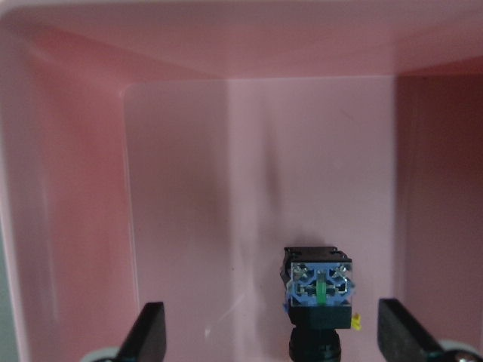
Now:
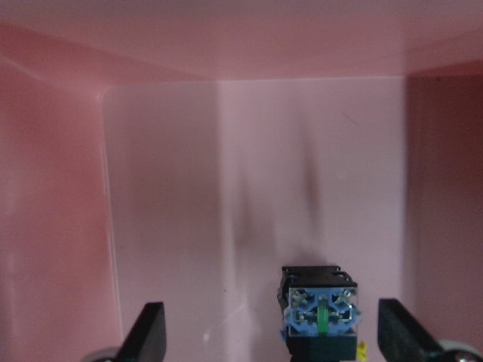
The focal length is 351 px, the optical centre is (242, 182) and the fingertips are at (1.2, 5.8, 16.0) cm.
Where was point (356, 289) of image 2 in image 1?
[351, 264]
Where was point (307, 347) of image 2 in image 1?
[307, 316]
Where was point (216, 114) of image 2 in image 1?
[226, 110]
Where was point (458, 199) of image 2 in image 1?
[445, 187]
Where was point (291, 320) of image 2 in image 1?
[293, 292]
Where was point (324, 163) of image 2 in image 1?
[323, 154]
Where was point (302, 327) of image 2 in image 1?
[303, 299]
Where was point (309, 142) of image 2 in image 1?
[309, 136]
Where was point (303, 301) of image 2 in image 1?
[304, 275]
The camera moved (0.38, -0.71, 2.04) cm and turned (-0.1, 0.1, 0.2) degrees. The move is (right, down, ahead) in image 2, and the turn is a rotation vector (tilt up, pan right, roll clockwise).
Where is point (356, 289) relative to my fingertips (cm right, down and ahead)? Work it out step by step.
Match in image 1: (351, 264)
Lens distortion: small
With the camera's turn undone = (351, 264) rotated by (0.1, -0.1, -0.2) degrees = (351, 263)
Disparity in y = 263 - 289 = -26 px
Pixels from centre = 263 - 182 = 81 px
Depth = (focal length * move down - pixels from centre * move ahead) / disparity = (351 * (-0.71) - 81 * 2.04) / (-26) = (-249.21 - 165.24) / (-26) = -414.45 / (-26) = 15.9 cm
Right of the camera = (x - centre x) * depth / focal length = (356 - 242) * 15.9 / 351 = 5.2 cm
Down from the camera = (y - centre y) * depth / focal length = (289 - 182) * 15.9 / 351 = 4.8 cm
Offset = (right, down, depth) - fingertips = (5.2, 4.8, 15.9) - (1.2, 5.8, 16.0) = (4.0, -1.0, -0.1) cm
Is that point where the fingertips would close? maybe
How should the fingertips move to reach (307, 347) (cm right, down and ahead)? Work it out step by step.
Match in image 1: (307, 316)
Lens distortion: small
With the camera's turn undone = (307, 316) rotated by (0.1, -0.1, -0.2) degrees = (307, 315)
Disparity in y = 315 - 347 = -32 px
Pixels from centre = 315 - 182 = 133 px
Depth = (focal length * move down - pixels from centre * move ahead) / disparity = (351 * (-0.71) - 133 * 2.04) / (-32) = (-249.21 - 271.32) / (-32) = -520.53 / (-32) = 16.3 cm
Right of the camera = (x - centre x) * depth / focal length = (307 - 242) * 16.3 / 351 = 3.0 cm
Down from the camera = (y - centre y) * depth / focal length = (347 - 182) * 16.3 / 351 = 7.7 cm
Offset = (right, down, depth) - fingertips = (3.0, 7.7, 16.3) - (1.2, 5.8, 16.0) = (1.8, 1.9, 0.3) cm
Is that point where the fingertips would close? no
